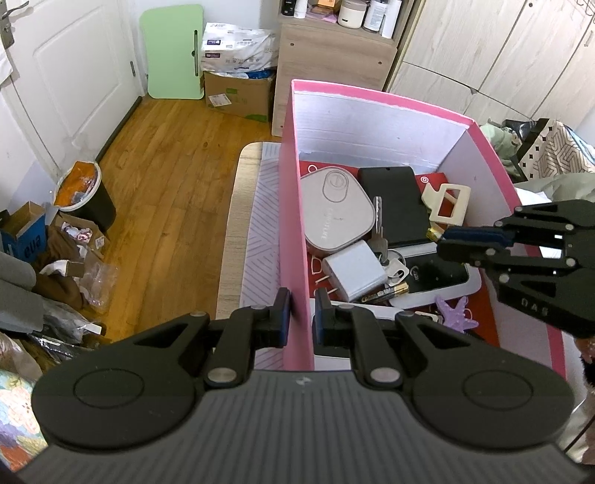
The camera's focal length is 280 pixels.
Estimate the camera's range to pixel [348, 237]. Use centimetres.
It's roughly 23.6 cm from the lens.
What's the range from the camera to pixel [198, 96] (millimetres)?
Looks like 1394 mm.
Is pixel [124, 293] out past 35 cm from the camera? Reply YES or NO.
YES.
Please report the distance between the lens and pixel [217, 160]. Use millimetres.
1202 mm from the camera.
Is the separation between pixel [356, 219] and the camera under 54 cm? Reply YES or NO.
YES.
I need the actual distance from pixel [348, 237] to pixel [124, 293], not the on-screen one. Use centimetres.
~96.2 cm
